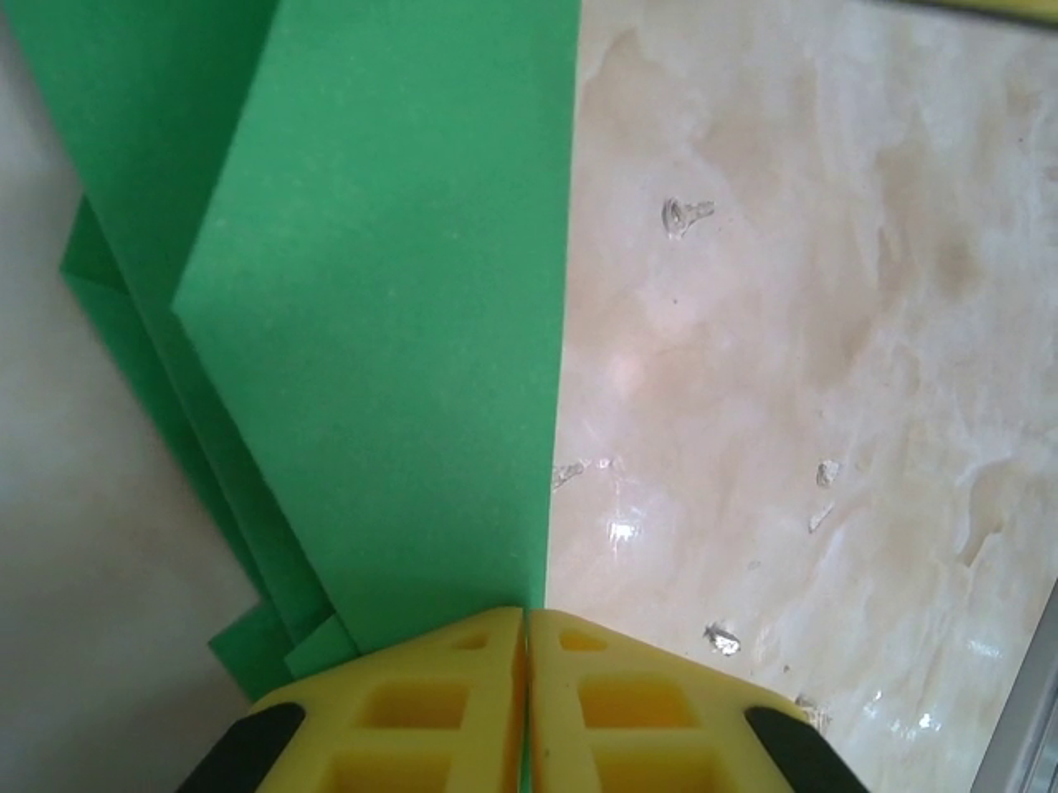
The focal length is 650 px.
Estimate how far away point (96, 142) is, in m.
0.061
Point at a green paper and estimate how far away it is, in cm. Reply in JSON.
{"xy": [369, 301], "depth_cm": 7.2}
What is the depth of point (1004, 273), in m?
0.205
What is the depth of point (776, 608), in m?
0.137
